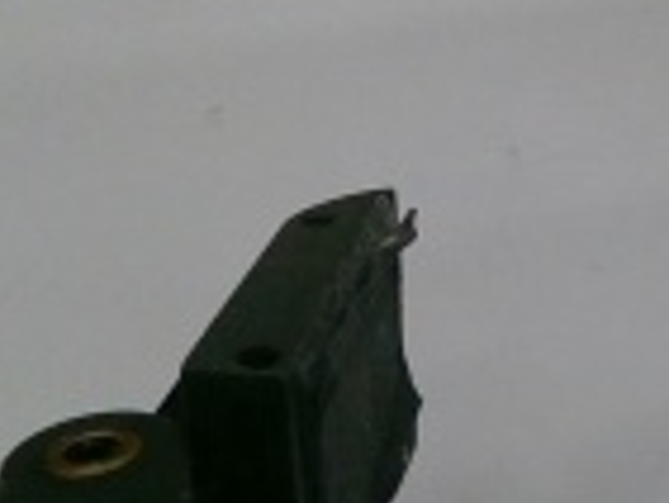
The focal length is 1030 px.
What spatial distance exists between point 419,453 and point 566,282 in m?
0.047

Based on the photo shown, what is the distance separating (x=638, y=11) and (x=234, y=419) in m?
0.206

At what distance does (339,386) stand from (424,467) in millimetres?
80

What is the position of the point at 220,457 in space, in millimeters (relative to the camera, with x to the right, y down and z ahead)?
(-8, 15, 80)

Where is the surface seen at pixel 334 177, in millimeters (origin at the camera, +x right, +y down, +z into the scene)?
(1, -14, 206)

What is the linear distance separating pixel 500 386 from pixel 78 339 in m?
0.068

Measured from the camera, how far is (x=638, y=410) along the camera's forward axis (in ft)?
0.550

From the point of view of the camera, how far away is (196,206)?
19.9 cm

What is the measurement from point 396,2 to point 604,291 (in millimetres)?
98

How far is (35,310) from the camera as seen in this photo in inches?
7.14

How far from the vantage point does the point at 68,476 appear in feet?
0.247

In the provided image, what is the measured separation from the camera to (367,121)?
21.8cm

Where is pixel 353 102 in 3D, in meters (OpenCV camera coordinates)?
(0.005, -0.031, 0.222)

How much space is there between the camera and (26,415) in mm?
167

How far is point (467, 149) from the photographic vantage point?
213 millimetres

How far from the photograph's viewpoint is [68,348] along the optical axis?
6.92 inches

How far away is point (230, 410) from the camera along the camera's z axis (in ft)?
0.258

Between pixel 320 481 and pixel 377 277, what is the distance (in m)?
0.024
